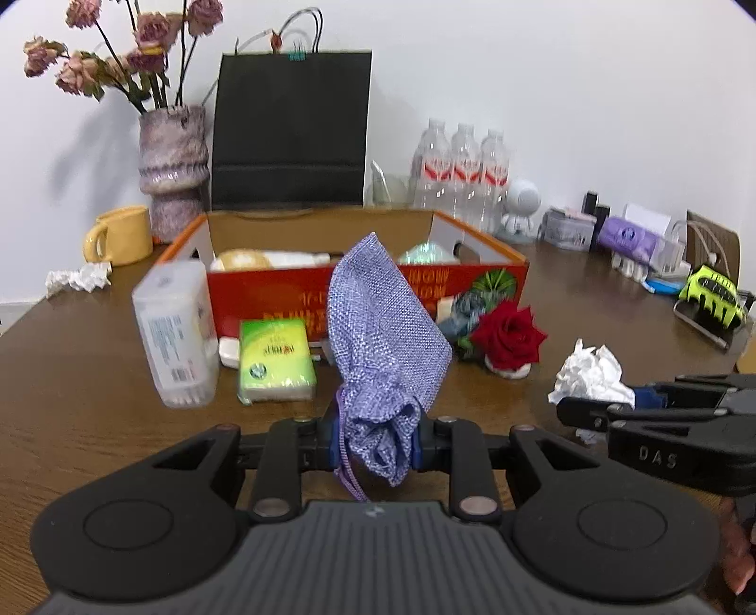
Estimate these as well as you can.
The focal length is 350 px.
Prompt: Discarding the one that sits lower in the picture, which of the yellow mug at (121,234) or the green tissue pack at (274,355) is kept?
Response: the yellow mug

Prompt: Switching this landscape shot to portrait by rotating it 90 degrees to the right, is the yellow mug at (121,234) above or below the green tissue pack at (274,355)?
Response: above

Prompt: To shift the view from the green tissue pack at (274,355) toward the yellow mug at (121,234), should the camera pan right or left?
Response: left

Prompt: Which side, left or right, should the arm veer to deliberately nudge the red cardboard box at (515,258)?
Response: right

